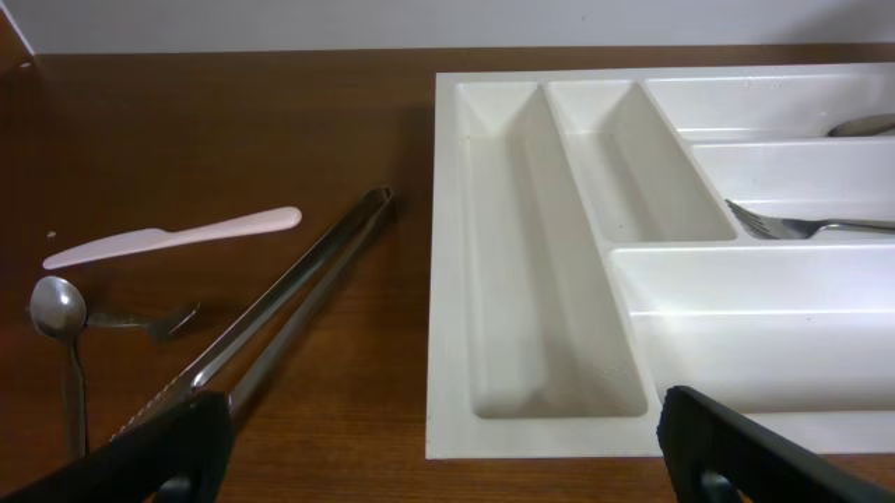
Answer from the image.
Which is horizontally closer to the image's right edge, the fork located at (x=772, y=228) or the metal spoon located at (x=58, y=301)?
The fork
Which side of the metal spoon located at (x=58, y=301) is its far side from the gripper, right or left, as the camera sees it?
Left
